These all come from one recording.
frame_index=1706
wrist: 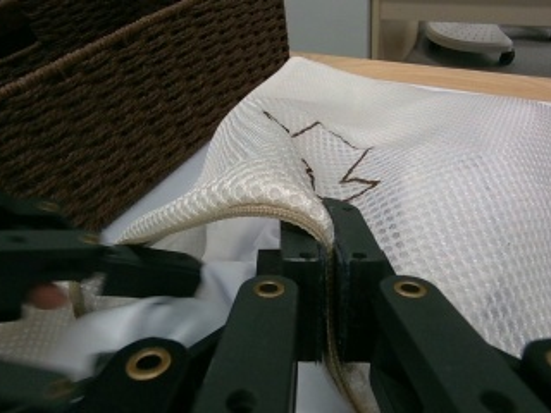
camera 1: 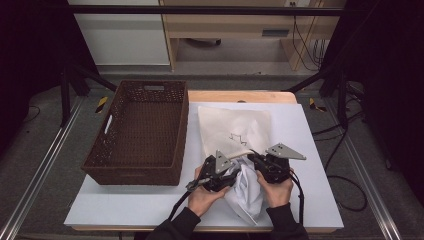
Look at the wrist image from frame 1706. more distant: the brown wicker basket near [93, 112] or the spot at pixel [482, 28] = the spot at pixel [482, 28]
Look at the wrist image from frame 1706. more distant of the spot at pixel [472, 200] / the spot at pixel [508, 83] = the spot at pixel [508, 83]
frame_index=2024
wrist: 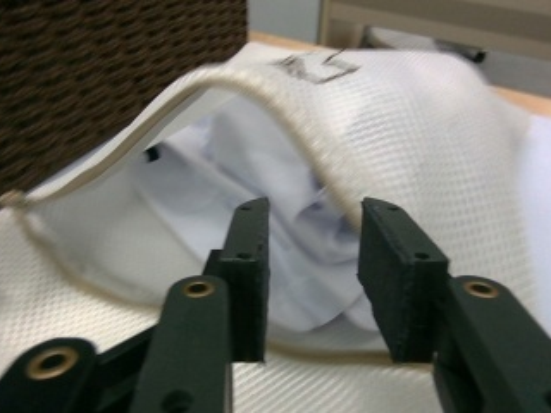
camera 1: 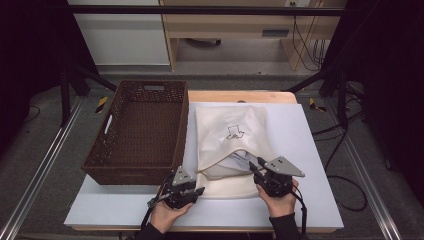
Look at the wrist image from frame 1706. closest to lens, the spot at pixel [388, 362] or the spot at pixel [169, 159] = the spot at pixel [388, 362]
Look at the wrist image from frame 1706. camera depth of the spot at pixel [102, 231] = 29.2 centimeters
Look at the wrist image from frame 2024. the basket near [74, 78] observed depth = 27.0 centimeters
